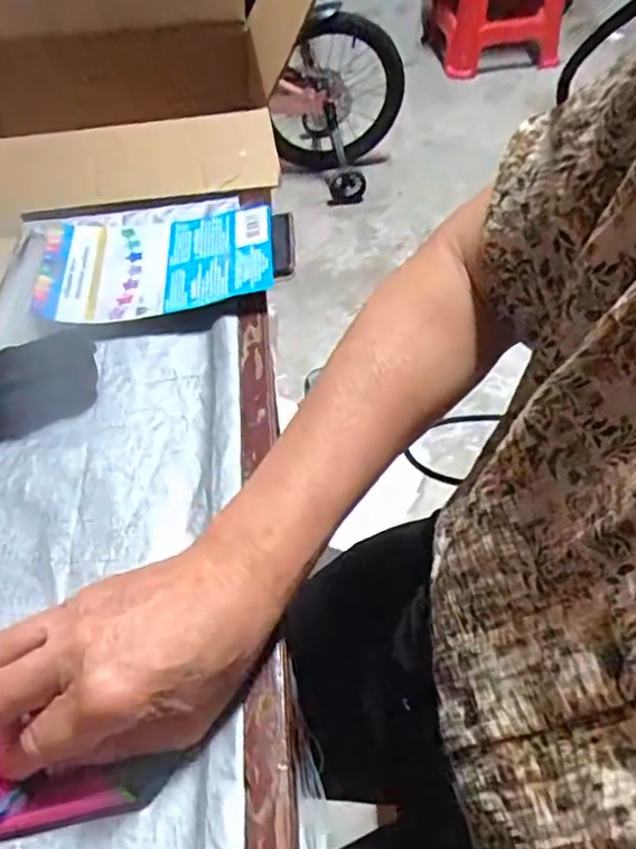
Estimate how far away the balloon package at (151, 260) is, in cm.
51.8
